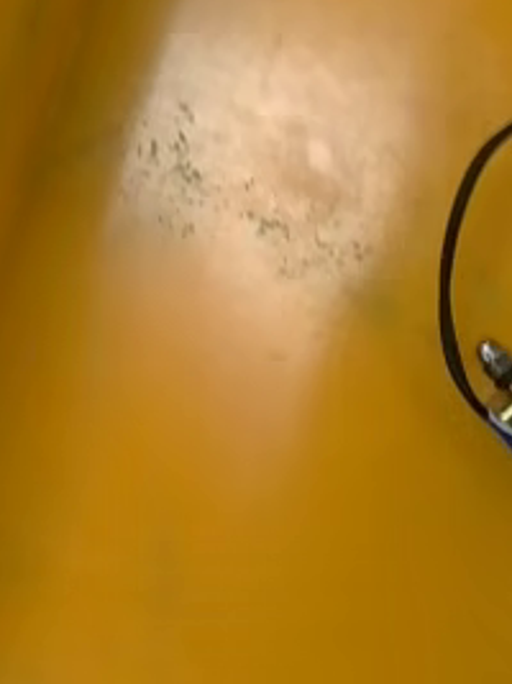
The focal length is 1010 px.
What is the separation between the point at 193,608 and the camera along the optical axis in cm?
18.8

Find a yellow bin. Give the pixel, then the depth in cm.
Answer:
(93, 472), 19.0 cm

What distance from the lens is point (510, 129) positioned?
0.592 ft

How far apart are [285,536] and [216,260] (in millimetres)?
52

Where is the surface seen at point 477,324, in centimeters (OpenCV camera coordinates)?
(4.0, -0.3, 18.2)

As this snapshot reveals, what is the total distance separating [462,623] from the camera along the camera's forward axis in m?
0.182

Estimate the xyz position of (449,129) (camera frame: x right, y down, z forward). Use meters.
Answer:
(0.034, -0.037, 0.183)

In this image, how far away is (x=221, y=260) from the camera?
0.187m

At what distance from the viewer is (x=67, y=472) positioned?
190 millimetres

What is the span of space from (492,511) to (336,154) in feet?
0.230

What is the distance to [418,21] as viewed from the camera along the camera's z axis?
7.24 inches

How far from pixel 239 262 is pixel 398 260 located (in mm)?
29

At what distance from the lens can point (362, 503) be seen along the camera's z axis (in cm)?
18.4

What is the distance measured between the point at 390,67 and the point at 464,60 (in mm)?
13

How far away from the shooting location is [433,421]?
183mm
